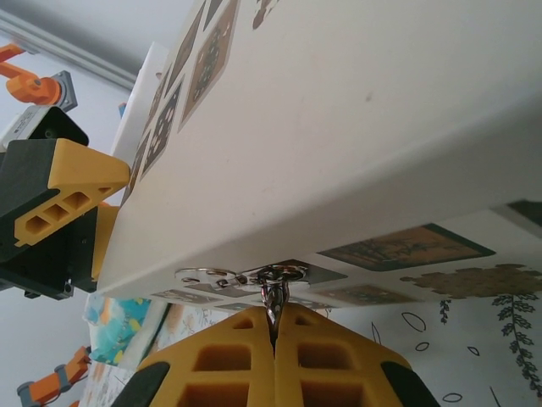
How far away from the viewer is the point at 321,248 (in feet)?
0.213

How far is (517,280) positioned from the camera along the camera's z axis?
76 millimetres

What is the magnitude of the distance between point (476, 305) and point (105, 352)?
324 millimetres

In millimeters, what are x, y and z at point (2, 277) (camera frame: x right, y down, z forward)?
(-150, 42, 185)

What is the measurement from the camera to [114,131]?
0.738 metres

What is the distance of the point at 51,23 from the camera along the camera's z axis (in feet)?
2.254

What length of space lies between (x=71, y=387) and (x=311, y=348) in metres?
0.725

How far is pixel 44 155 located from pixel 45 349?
0.591m

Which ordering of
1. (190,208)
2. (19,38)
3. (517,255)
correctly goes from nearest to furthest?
(517,255) → (190,208) → (19,38)

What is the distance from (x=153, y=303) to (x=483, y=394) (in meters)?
0.276

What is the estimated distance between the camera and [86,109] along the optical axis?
2.346 ft

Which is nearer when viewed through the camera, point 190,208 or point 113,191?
point 190,208

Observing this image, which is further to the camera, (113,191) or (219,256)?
(113,191)

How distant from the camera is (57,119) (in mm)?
251

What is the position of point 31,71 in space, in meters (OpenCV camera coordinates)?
(-0.486, -0.265, 0.669)

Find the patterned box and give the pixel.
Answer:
[356, 153]

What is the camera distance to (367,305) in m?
0.126

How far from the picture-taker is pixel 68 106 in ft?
2.284

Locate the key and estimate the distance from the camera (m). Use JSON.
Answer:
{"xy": [273, 298], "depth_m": 0.085}
